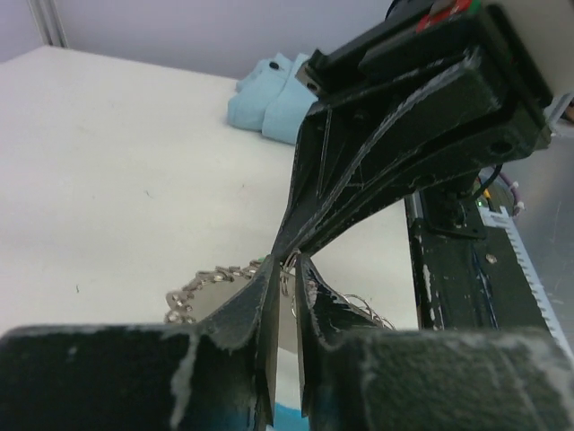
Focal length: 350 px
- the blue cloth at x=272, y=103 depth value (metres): 0.521
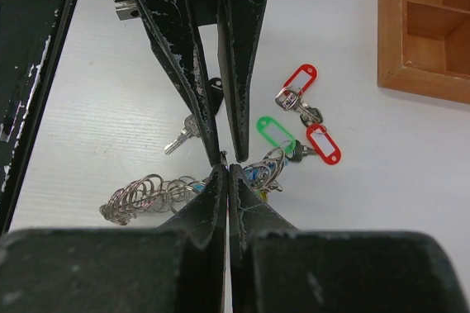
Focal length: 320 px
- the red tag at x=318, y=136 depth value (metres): 0.345
